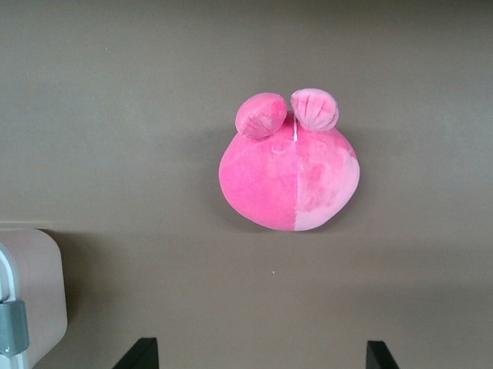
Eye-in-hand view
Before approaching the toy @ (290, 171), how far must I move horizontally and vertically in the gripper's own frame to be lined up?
0.6 inches to the right, 3.5 inches up
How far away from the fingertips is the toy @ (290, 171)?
10.8 inches
